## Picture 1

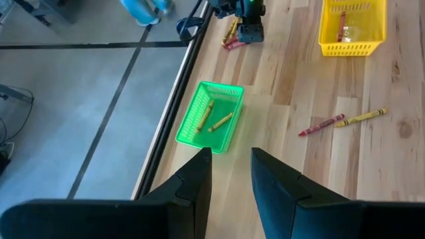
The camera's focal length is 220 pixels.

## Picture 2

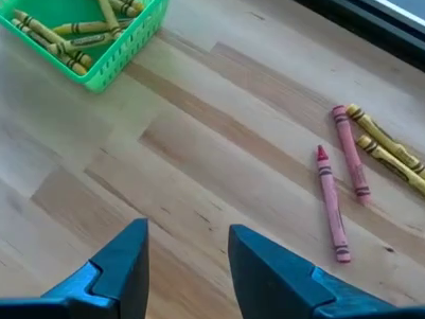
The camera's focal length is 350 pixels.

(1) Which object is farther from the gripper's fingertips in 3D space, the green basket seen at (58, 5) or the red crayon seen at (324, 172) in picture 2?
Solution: green basket
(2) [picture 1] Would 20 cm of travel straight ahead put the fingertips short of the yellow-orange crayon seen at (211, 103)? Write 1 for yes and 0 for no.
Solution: 1
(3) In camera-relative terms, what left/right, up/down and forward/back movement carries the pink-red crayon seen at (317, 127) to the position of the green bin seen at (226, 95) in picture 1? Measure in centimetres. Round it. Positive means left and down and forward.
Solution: +18, -7, +8
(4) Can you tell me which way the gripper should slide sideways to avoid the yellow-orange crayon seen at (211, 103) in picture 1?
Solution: right
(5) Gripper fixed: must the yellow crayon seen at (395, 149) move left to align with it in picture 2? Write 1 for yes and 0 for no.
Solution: 1
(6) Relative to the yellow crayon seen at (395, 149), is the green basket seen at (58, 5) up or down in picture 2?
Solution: up
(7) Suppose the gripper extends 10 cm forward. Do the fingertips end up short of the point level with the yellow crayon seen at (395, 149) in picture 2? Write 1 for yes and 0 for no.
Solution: 1
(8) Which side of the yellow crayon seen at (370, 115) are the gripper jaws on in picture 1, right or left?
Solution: left
